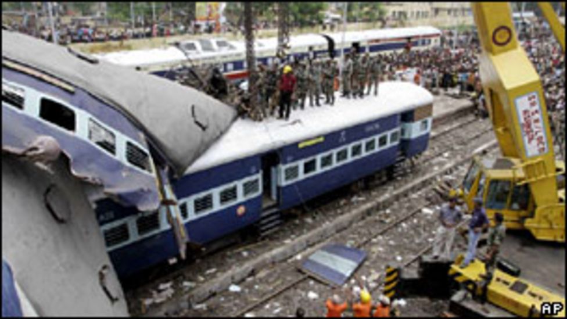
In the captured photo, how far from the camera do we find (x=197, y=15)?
40.3 metres

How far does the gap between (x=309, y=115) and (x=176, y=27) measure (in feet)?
127

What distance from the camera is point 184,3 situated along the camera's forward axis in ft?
170

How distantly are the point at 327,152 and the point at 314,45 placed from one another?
1909 centimetres

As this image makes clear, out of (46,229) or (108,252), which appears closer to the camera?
(46,229)

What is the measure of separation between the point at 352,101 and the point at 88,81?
829 cm

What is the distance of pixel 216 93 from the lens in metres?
12.5

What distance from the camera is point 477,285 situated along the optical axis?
838 centimetres

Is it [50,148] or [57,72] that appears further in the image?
[57,72]

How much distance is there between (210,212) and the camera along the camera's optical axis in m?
9.74

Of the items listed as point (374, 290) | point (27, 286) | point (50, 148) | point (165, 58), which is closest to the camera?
point (27, 286)

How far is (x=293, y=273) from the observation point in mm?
10195

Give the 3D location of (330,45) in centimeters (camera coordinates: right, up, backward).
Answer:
(318, 774, -3109)

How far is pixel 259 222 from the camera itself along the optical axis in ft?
36.9

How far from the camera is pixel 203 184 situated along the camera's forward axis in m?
9.44

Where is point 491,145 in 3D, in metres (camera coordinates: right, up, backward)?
(9.06, 0.61, -19.95)

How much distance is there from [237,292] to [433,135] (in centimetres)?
1432

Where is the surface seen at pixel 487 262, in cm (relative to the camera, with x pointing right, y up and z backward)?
(379, -191, -851)

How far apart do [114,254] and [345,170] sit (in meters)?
6.83

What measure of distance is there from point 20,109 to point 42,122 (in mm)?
316

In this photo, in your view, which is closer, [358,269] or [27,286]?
[27,286]

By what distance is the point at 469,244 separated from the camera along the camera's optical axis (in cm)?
899

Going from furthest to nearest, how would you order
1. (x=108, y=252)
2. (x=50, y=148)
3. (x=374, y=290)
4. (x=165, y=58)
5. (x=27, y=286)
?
1. (x=165, y=58)
2. (x=374, y=290)
3. (x=108, y=252)
4. (x=50, y=148)
5. (x=27, y=286)
